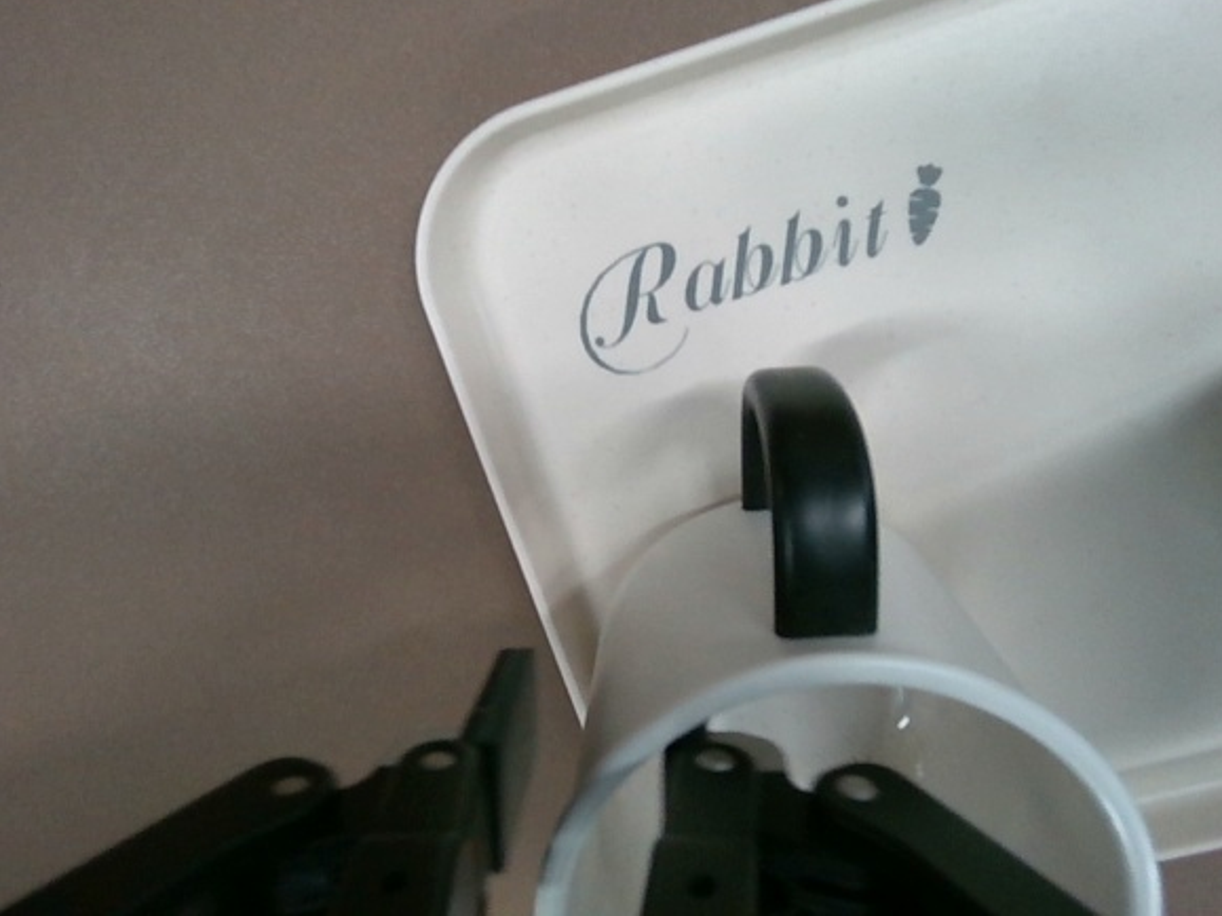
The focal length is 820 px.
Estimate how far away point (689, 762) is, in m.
0.120
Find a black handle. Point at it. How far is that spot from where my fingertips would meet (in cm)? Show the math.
Where the fingertips would meet: at (594, 727), depth ≈ 16.4 cm
Black handle: at (805, 456), depth ≈ 12.3 cm
Ahead = object depth - fingertip depth = 12.3 - 16.4 = -4.1 cm
Right of the fingertips ≈ 3.4 cm
Down from the fingertips ≈ -5.6 cm
Total distance = sqrt(ahead^2 + right^2 + down^2) = sqrt((-4.1)^2 + 3.4^2 + (-5.6)^2) = 7.7 cm
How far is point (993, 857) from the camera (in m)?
0.097
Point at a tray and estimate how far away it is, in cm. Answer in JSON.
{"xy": [993, 186], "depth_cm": 17.9}
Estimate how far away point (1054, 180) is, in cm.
17.8
